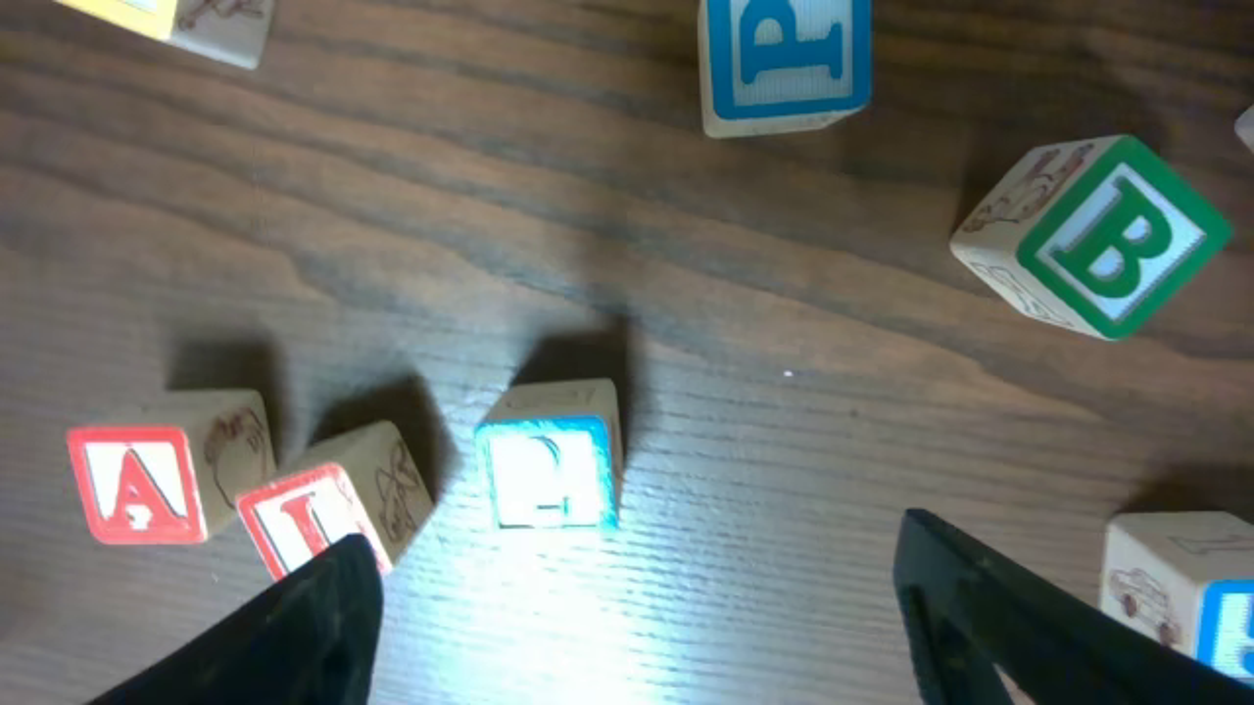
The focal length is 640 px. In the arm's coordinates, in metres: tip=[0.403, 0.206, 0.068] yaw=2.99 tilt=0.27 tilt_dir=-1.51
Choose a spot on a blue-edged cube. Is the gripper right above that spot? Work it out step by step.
Blue-edged cube: at (786, 47)
Spot straight below the gripper: (638, 435)
Error right in the image ~ 0.027 m
Error up in the image ~ 0.086 m
Image right, in the arm's axes = (cos(yaw), sin(yaw)) = (cos(2.99), sin(2.99)) = (-0.989, 0.151)
Image up, in the arm's axes = (-sin(yaw), cos(yaw)) = (-0.151, -0.989)
Move = error right * image right + error up * image up = 0.027 * (-0.989, 0.151) + 0.086 * (-0.151, -0.989) = (-0.040, -0.081) m
New position = tip + move = (0.403, 0.206) + (-0.040, -0.081) = (0.363, 0.125) m
Distance to move = sqrt((-0.040)**2 + (-0.081)**2) = 0.090 m
Lined up (within 0.02 m)? 0.090 >= 0.02, so no
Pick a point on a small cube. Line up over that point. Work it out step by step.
Small cube: at (545, 433)
Spot straight below the gripper: (638, 435)
Error right in the image ~ -0.020 m
Error up in the image ~ 0.009 m
Image right, in the arm's axes = (cos(yaw), sin(yaw)) = (cos(2.99), sin(2.99)) = (-0.989, 0.151)
Image up, in the arm's axes = (-sin(yaw), cos(yaw)) = (-0.151, -0.989)
Move = error right * image right + error up * image up = -0.020 * (-0.989, 0.151) + 0.009 * (-0.151, -0.989) = (0.018, -0.012) m
New position = tip + move = (0.403, 0.206) + (0.018, -0.012) = (0.421, 0.194) m
Distance to move = sqrt(0.018**2 + (-0.012)**2) = 0.022 m
Already lined up (within 0.02 m)? 0.022 >= 0.02, so no
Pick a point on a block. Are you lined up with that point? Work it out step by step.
Block: at (1090, 234)
Spot straight below the gripper: (638, 435)
Error right in the image ~ 0.087 m
Error up in the image ~ 0.053 m
Image right, in the arm's axes = (cos(yaw), sin(yaw)) = (cos(2.99), sin(2.99)) = (-0.989, 0.151)
Image up, in the arm's axes = (-sin(yaw), cos(yaw)) = (-0.151, -0.989)
Move = error right * image right + error up * image up = 0.087 * (-0.989, 0.151) + 0.053 * (-0.151, -0.989) = (-0.094, -0.039) m
New position = tip + move = (0.403, 0.206) + (-0.094, -0.039) = (0.309, 0.167) m
Distance to move = sqrt((-0.094)**2 + (-0.039)**2) = 0.102 m
Lined up (within 0.02 m)? 0.102 >= 0.02, so no
